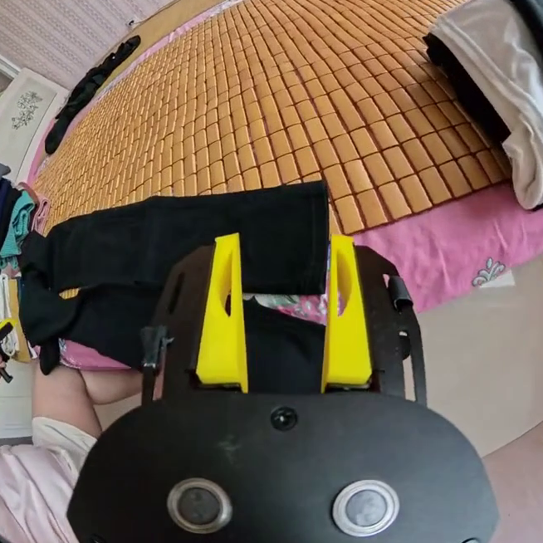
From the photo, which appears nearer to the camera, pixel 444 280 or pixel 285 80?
pixel 444 280

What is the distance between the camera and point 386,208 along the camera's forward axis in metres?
0.21

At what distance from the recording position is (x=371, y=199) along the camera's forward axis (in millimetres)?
220

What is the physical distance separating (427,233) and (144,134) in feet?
1.84

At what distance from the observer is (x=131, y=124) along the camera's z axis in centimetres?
45.3

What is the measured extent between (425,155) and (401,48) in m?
0.22

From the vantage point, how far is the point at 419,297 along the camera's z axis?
8.46 inches

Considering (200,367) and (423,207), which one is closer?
(200,367)

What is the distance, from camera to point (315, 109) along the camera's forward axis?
26.0 centimetres

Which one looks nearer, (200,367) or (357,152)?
(200,367)

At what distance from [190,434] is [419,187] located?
0.859 ft

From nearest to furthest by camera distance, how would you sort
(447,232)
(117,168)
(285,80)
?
(447,232) < (285,80) < (117,168)

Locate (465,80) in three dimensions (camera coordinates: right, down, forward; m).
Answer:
(0.227, -0.210, 0.148)

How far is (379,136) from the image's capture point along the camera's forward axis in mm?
220

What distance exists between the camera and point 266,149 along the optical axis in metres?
0.28

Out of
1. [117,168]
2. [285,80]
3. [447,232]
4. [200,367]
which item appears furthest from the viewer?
[117,168]

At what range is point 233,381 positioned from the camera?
0.06 m

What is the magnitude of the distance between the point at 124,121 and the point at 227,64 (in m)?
0.34

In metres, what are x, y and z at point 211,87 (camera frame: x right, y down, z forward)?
(-0.124, -0.352, 0.353)

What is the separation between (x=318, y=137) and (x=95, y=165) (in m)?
0.62

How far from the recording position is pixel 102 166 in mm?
477

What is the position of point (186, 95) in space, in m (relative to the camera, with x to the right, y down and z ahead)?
(-0.187, -0.360, 0.380)

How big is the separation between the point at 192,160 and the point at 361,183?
0.850ft
